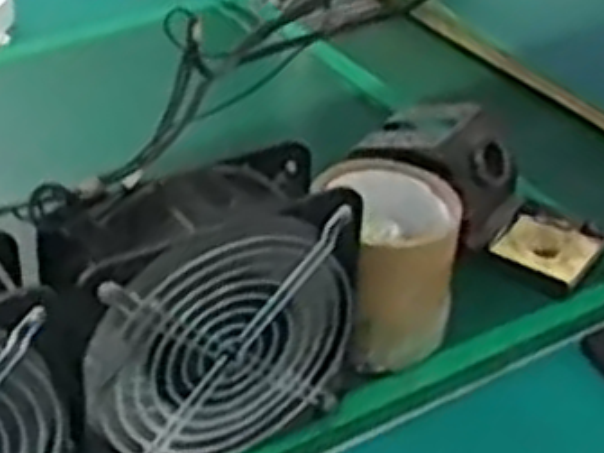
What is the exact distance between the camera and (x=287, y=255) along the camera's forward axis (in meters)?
0.58

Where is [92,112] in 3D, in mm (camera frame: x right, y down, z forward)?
(-178, -96, 1032)

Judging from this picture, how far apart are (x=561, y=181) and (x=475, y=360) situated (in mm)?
348

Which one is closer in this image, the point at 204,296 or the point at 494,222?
the point at 204,296

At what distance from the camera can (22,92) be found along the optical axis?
100.7 cm

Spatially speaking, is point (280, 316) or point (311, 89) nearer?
point (280, 316)

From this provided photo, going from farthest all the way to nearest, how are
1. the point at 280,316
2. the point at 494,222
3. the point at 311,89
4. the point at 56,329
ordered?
1. the point at 311,89
2. the point at 494,222
3. the point at 280,316
4. the point at 56,329

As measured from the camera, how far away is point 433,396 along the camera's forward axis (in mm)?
689

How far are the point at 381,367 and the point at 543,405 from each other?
0.304 ft

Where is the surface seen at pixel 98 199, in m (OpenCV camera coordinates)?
(-0.095, -0.013, 0.568)

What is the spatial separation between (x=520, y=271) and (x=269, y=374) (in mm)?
201

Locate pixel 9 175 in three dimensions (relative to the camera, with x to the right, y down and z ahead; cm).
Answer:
(-24.9, -4.3, 103.6)

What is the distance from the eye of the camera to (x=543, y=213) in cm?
79.4

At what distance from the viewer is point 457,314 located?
73.1 centimetres

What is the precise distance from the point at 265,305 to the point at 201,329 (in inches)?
1.36

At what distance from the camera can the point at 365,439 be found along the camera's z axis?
667mm

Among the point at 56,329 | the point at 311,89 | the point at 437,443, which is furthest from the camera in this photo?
the point at 311,89

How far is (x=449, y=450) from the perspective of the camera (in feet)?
2.21

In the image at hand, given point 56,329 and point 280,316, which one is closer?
point 56,329

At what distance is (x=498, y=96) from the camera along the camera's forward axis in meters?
0.99

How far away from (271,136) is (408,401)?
30.3 cm

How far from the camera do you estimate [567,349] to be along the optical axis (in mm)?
723

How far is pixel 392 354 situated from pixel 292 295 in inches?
4.15
